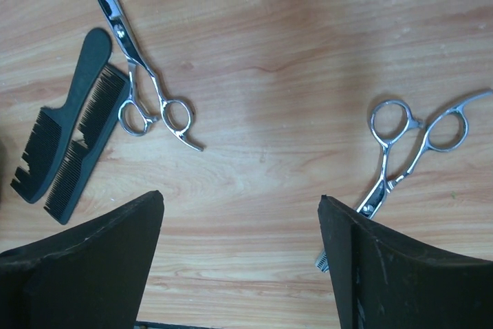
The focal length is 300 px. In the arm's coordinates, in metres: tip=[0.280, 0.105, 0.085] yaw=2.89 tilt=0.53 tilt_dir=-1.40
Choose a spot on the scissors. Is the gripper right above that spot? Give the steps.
Scissors: pixel (126, 40)
Going straight down, the gripper lands at: (267, 150)
Gap right in the image ≈ -0.098 m
Gap up in the image ≈ 0.076 m
Image right, in the arm's axes = (cos(yaw), sin(yaw)) = (cos(2.89), sin(2.89)) = (-0.969, 0.249)
Image up, in the arm's axes = (-sin(yaw), cos(yaw)) = (-0.249, -0.969)
Move = gap right · image right + gap up · image up = -0.098 · (-0.969, 0.249) + 0.076 · (-0.249, -0.969) = (0.076, -0.098) m
Target = tip + move = (0.280, 0.105) + (0.076, -0.098) = (0.356, 0.007) m
Distance to move = √(0.076² + (-0.098)²) = 0.124 m
Lined up (within 0.02 m)? 0.124 ≥ 0.02, so no
